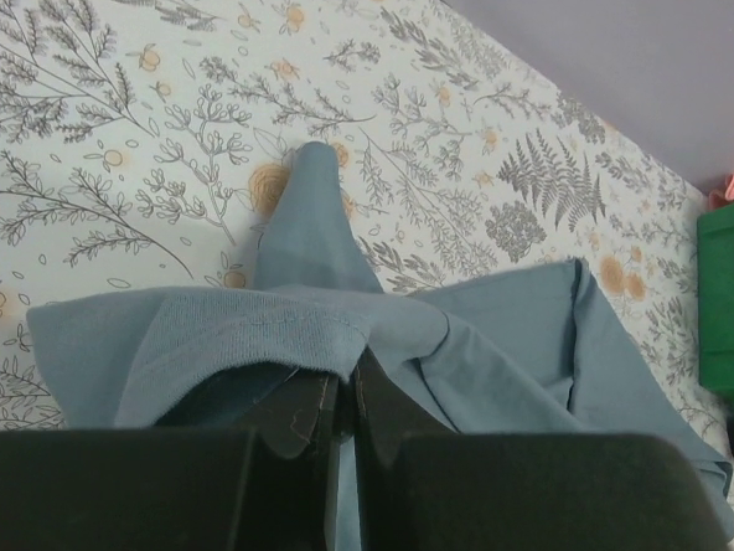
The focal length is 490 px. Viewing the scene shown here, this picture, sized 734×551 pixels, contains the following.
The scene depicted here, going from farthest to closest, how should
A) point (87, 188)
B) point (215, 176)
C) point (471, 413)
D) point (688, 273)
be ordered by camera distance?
point (688, 273), point (471, 413), point (215, 176), point (87, 188)

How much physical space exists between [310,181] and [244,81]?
0.084 meters

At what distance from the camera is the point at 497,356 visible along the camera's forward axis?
33.6 centimetres

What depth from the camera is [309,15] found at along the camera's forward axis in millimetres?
356

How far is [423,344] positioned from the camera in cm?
28.8

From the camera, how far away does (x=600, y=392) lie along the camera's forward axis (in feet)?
1.380

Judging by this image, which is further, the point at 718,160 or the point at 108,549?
the point at 718,160

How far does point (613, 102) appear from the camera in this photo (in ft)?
1.779

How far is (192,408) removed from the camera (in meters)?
0.119

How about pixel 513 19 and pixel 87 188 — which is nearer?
pixel 87 188

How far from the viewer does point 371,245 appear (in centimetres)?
34.2

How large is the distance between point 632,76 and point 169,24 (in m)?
0.455

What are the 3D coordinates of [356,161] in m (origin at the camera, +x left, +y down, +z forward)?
(0.008, -0.081, 0.351)

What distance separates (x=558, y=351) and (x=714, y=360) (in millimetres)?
246

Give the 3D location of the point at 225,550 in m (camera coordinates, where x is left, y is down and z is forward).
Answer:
(0.008, 0.016, 0.028)

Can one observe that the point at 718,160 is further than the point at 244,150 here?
Yes

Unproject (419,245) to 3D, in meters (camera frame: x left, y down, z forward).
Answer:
(-0.039, -0.023, 0.366)

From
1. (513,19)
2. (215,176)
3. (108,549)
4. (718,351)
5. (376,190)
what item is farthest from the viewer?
(718,351)

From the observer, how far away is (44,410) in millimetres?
220

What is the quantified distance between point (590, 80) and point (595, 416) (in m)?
0.345

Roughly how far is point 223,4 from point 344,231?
17.2 centimetres

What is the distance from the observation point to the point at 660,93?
0.529m

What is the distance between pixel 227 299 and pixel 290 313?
0.018 metres
